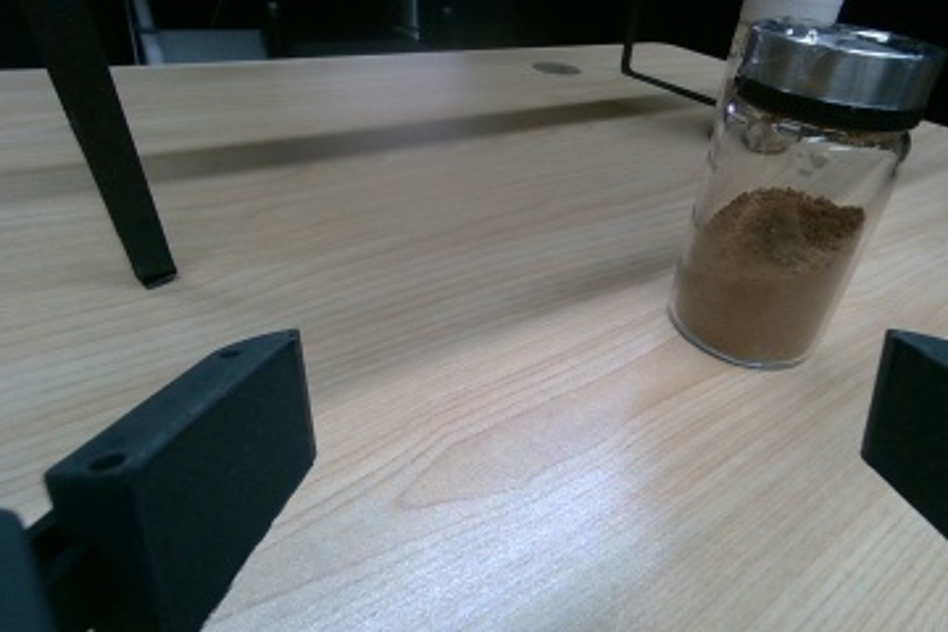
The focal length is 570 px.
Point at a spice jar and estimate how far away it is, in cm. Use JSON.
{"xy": [822, 111], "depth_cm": 19.6}
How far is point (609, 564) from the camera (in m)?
0.164
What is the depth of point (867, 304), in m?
0.312
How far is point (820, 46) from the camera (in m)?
0.186
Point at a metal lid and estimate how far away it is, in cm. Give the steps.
Pixel: (857, 69)
Endpoints: (747, 55), (930, 91)
Size in pixels = sqrt((930 - 747)**2 + (91 - 55)**2) = 187 px
True size ~ 6.2 cm
Depth = focal length * true size / size in pixels = 570 * 6.2 / 187 = 18.9 cm
